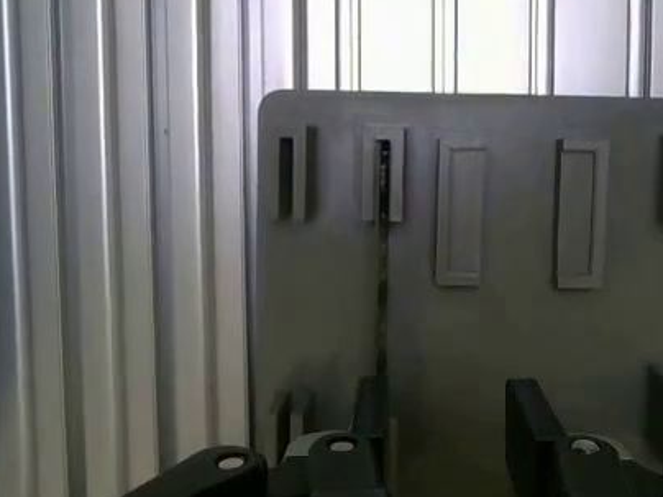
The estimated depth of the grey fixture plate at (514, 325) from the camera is 0.259 meters.
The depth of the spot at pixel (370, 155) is 0.234 meters.
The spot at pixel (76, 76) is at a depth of 0.274 meters.
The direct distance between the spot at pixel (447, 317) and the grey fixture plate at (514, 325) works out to 0.028 meters.
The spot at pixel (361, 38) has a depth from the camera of 0.257 meters.
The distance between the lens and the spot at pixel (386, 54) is 0.257 meters.
